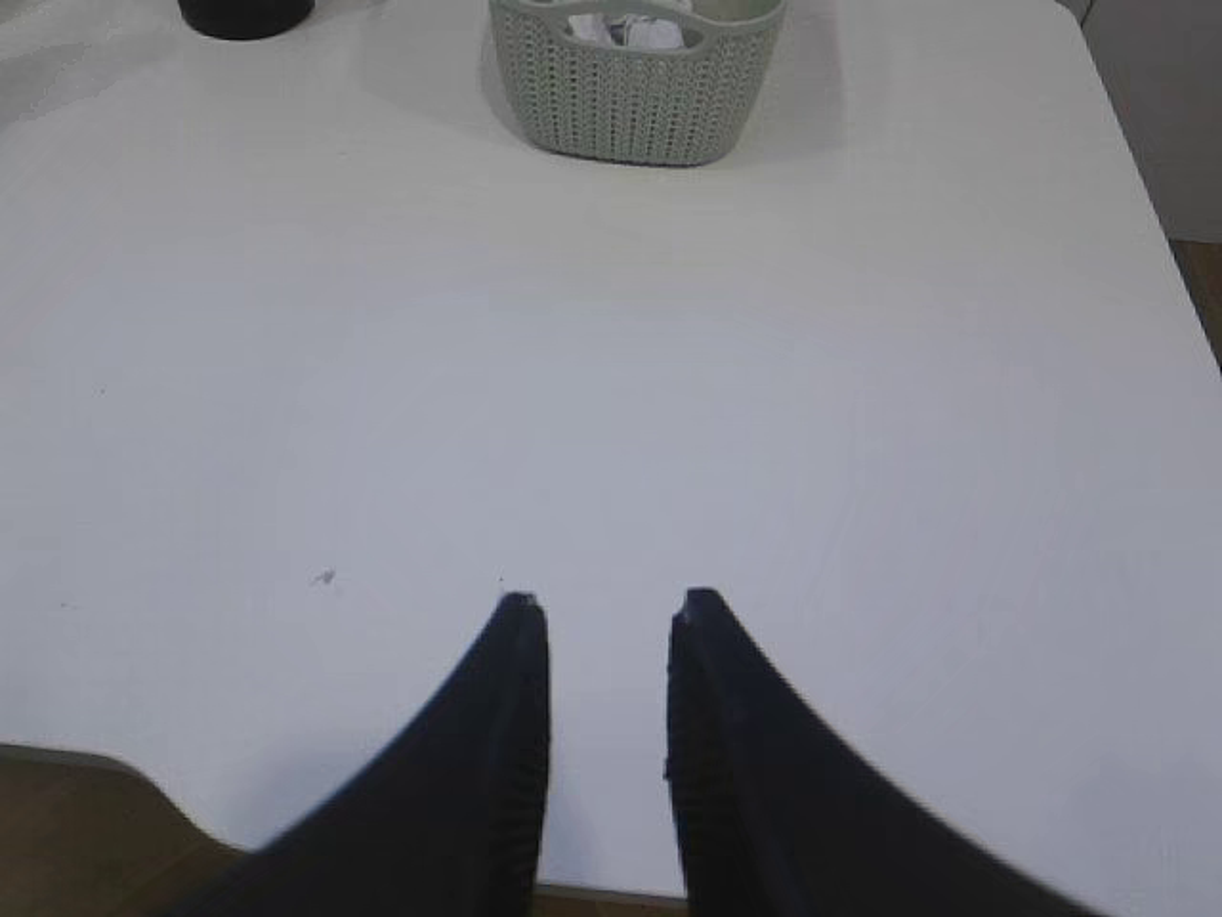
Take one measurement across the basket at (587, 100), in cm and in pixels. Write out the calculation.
True span: about 13.1 cm
Edges: (505, 83), (760, 83)
Apparent span = 760 - 505 = 255 px
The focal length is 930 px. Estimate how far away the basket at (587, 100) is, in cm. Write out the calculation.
Depth = focal length * true span / apparent span = 930 * 13.1 / 255 = 47.8 cm
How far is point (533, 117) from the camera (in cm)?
49.9
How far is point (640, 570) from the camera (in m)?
0.364
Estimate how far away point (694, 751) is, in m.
0.097
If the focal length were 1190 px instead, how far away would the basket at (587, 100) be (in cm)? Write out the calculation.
Depth = focal length * true span / apparent span = 1190 * 13.1 / 255 = 61.1 cm
